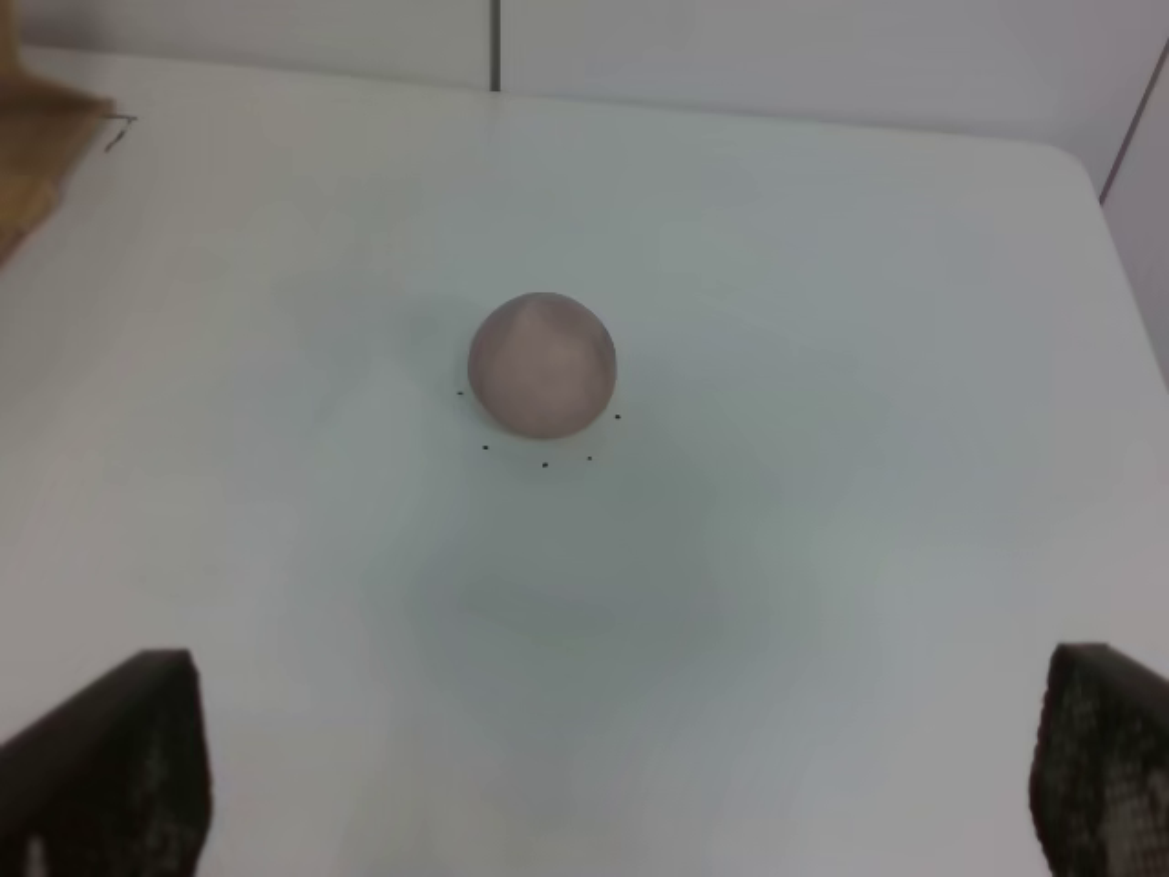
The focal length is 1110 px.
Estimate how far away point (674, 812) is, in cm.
40.1
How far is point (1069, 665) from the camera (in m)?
0.112
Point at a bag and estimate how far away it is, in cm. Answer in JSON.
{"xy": [37, 154], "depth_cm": 59.8}
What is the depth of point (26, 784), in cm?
8.7
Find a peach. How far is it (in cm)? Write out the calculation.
Location: (543, 366)
Edges: (491, 314), (594, 417)
Size in the image = sqrt((594 - 491)**2 + (417 - 314)**2) = 146 px
Real size ~ 6.5 cm
Depth = focal length * real size / size in the image = 1110 * 6.5 / 146 = 49.4 cm
